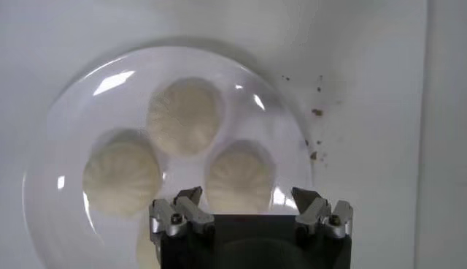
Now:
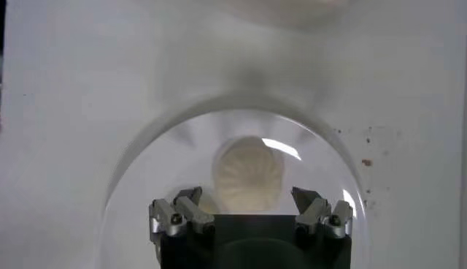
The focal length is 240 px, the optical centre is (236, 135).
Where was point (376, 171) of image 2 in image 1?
[328, 122]
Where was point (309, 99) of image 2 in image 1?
[255, 44]
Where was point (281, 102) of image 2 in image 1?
[225, 47]
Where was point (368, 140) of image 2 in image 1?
[318, 89]
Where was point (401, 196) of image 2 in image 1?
[355, 149]
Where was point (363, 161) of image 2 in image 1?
[313, 111]
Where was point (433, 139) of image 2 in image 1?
[389, 90]
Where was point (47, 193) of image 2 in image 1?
out of view
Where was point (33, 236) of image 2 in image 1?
out of view
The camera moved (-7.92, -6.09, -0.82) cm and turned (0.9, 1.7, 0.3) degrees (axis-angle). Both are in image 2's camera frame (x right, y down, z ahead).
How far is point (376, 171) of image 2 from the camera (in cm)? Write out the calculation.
Same point in image 1: (328, 122)
Lens distortion: small
With the camera's turn undone = (328, 122) rotated by (-0.9, -1.7, -0.3) degrees = (320, 125)
Shift in x = 320 - 376 = -56 px
Pixels from centre = 320 - 236 = 84 px
Depth = (focal length * move right - pixels from centre * move ahead) / shift = (240 * (-7.92) - 84 * (-0.82)) / (-56) = (-1900.8 - (-68.88)) / (-56) = -1831.92 / (-56) = 32.7 cm
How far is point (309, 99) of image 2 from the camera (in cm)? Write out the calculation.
Same point in image 1: (255, 44)
Lens distortion: small
With the camera's turn undone = (255, 44) rotated by (-0.9, -1.7, -0.3) degrees = (247, 48)
Shift in x = 247 - 309 = -62 px
Pixels from centre = 247 - 236 = 11 px
Depth = (focal length * move right - pixels from centre * move ahead) / shift = (240 * (-7.92) - 11 * (-0.82)) / (-62) = (-1900.8 - (-9.02)) / (-62) = -1891.78 / (-62) = 30.5 cm
